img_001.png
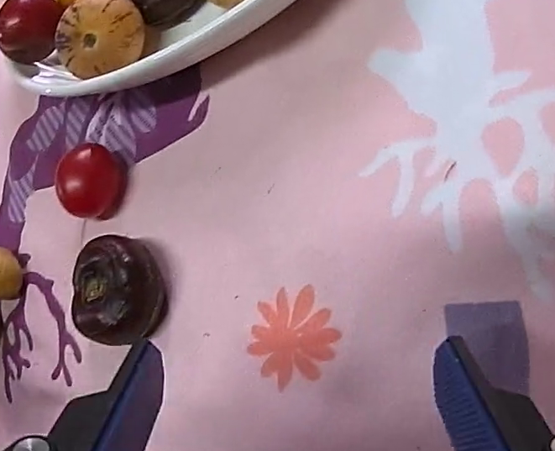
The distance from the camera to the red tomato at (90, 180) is 20.7cm.
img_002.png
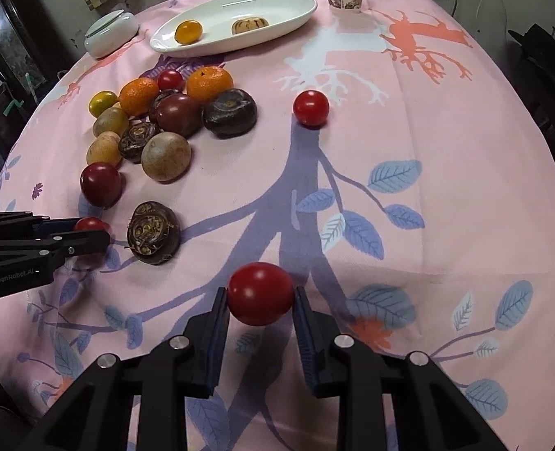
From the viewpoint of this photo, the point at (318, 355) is 7.1cm away.
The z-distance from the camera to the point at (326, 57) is 22.9cm.
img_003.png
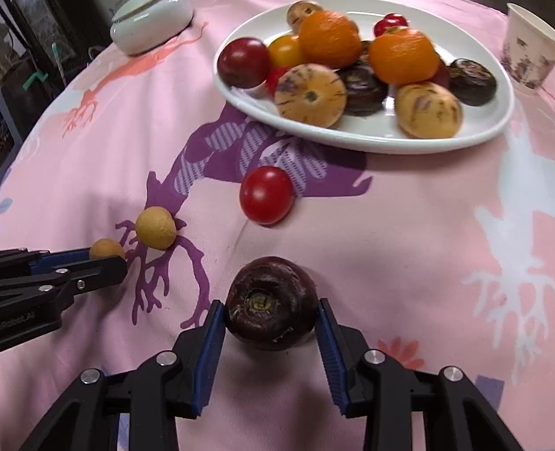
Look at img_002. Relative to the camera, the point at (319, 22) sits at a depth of 27.3cm.
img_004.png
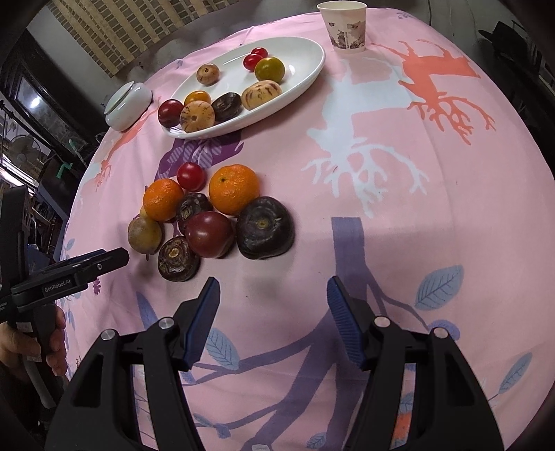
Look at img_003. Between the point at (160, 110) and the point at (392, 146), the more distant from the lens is the point at (160, 110).
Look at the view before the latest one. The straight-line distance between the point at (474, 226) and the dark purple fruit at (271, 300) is 12.6cm.
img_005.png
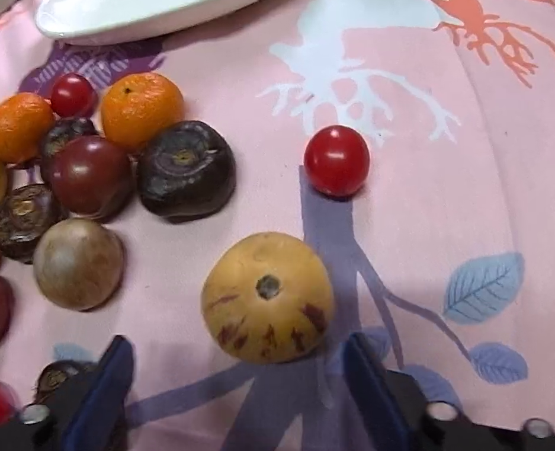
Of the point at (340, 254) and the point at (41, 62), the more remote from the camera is the point at (41, 62).
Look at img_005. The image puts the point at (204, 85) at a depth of 20.4cm.
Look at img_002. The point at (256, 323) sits 10.5cm from the camera.
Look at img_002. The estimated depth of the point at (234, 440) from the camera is 10.9cm.
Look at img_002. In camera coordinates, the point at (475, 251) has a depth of 13.0cm.
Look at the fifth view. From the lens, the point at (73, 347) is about 13.9cm away.
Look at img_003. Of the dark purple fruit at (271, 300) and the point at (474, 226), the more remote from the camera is the point at (474, 226).
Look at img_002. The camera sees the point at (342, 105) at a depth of 19.7cm.
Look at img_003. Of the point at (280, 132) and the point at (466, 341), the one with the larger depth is the point at (280, 132).
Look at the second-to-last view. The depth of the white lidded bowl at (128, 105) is 35.0cm.
